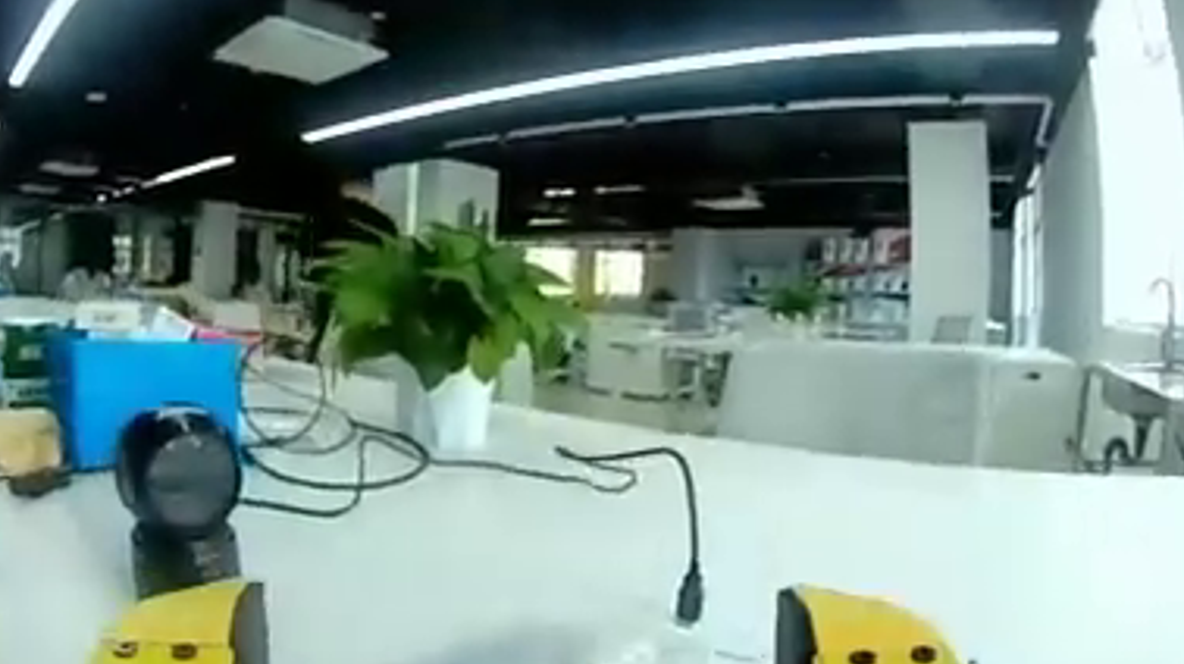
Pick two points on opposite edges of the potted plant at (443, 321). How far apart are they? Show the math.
True size ≈ 26.6 cm
Opposite edges: (350, 241), (500, 370)
Size in pixels = √((500 − 350)² + (370 − 241)²) = 198 px
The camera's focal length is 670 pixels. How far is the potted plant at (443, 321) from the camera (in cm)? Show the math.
Depth = focal length × true size ÷ size in pixels = 670 × 26.6 ÷ 198 = 90.0 cm
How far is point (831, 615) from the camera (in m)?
0.088
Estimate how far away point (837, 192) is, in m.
5.016
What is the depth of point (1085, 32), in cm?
284.3
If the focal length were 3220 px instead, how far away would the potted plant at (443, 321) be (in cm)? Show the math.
Depth = focal length × true size ÷ size in pixels = 3220 × 26.6 ÷ 198 = 432.6 cm
